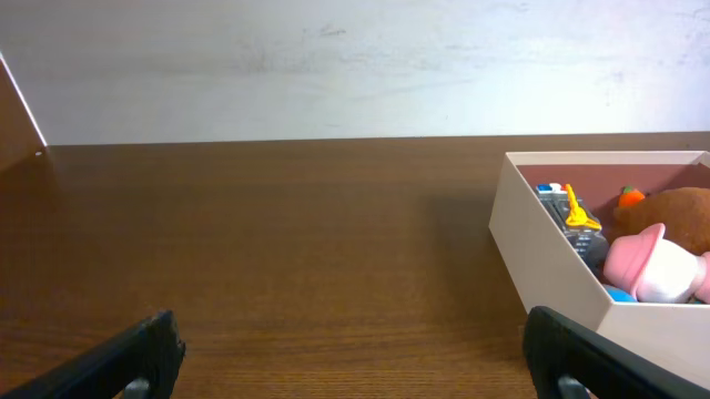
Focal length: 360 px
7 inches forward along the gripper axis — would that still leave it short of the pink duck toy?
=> No
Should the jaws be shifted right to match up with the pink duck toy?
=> Yes
